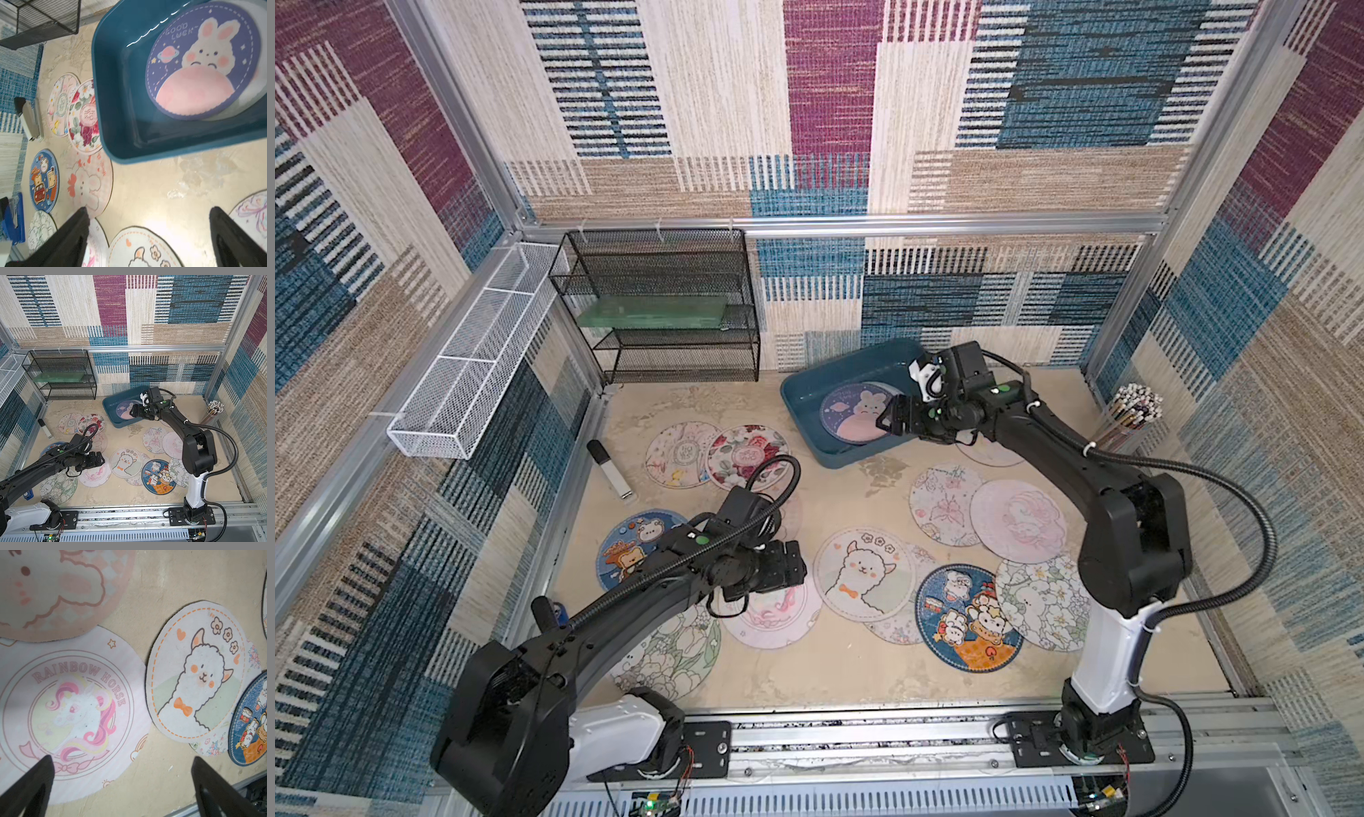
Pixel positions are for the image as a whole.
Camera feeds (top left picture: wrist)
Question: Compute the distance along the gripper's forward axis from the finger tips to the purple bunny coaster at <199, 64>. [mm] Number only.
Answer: 192

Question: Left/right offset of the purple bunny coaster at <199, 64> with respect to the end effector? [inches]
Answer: right by 3.0

